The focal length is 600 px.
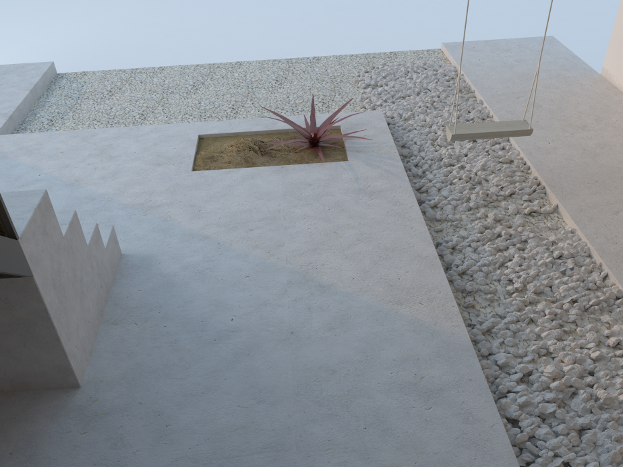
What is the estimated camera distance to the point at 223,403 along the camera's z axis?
7.49 feet

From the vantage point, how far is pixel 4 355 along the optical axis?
2250 millimetres

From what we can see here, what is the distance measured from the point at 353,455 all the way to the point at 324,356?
1.65 ft

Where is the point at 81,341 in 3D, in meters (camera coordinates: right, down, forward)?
(-0.96, 0.45, 2.44)

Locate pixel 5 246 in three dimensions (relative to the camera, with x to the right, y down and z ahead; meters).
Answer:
(-0.97, 0.04, 1.88)

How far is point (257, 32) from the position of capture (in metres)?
8.91

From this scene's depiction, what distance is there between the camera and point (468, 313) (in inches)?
112

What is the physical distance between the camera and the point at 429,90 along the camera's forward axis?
513 centimetres

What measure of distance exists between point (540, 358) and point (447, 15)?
25.2ft

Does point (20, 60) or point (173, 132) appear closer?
point (173, 132)

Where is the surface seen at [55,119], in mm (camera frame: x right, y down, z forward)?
(-2092, -925, 4959)

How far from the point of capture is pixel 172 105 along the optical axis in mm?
5103

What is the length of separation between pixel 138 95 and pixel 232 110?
0.96 meters

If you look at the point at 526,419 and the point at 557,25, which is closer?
the point at 526,419

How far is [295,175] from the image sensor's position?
12.4ft

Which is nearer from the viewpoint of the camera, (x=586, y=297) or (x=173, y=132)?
(x=586, y=297)

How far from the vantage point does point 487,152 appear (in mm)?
4163

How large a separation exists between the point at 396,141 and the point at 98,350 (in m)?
2.61

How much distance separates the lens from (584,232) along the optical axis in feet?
10.7

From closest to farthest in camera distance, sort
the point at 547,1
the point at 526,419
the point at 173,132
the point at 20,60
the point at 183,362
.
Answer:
the point at 526,419 < the point at 183,362 < the point at 173,132 < the point at 20,60 < the point at 547,1

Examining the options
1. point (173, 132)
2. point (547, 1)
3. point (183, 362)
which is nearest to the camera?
point (183, 362)

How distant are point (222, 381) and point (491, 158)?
2.52 metres

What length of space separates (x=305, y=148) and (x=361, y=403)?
227 centimetres
